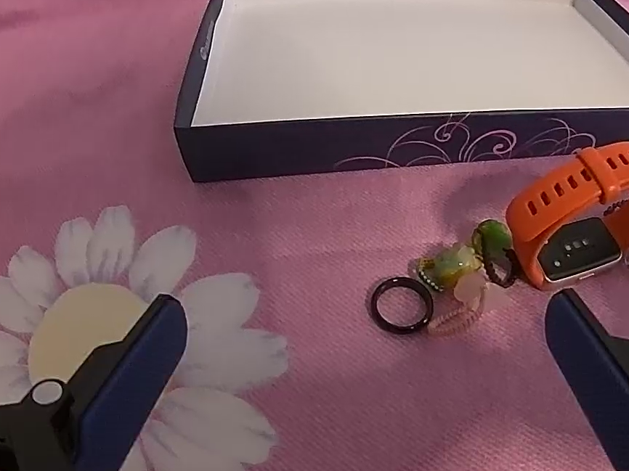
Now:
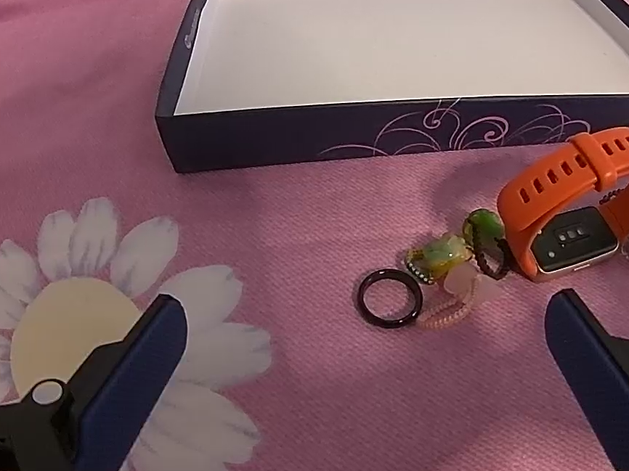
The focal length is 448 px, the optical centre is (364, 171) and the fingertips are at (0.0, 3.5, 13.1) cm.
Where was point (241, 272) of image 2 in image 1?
[258, 280]
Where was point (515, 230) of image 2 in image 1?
[522, 241]
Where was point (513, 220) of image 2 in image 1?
[520, 231]
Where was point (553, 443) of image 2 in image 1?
[558, 445]
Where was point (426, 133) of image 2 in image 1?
[437, 145]
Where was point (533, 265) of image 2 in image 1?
[539, 274]
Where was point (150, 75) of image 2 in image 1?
[166, 85]
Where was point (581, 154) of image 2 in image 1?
[586, 168]
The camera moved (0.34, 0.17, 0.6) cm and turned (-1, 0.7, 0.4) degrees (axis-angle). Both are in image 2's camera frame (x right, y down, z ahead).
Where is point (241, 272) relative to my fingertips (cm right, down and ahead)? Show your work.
Same point in image 1: (258, 280)
Lens distortion: too large to triangulate
Estimated depth ≈ 15.5 cm
Right of the camera ≈ -4.5 cm
Down from the camera ≈ 3.7 cm
Offset = (right, down, depth) - fingertips = (-4.5, 3.7, 15.5) - (0.0, 3.5, 13.1) = (-4.5, 0.2, 2.4) cm
Between the fingers? no
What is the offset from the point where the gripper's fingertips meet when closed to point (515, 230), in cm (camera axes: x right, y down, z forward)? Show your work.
Same point in image 1: (522, 241)
Lens distortion: small
Corrected for the turn = (522, 241) rotated by (1, -0.7, -0.4) degrees = (516, 232)
Parallax in y = 232 - 230 = 2 px, too small to triangulate
Estimated depth ≈ 13.1 cm
Right of the camera ≈ 4.6 cm
Down from the camera ≈ 1.8 cm
Offset = (right, down, depth) - fingertips = (4.6, 1.8, 13.1) - (0.0, 3.5, 13.1) = (4.6, -1.7, 0.0) cm
Between the fingers? maybe
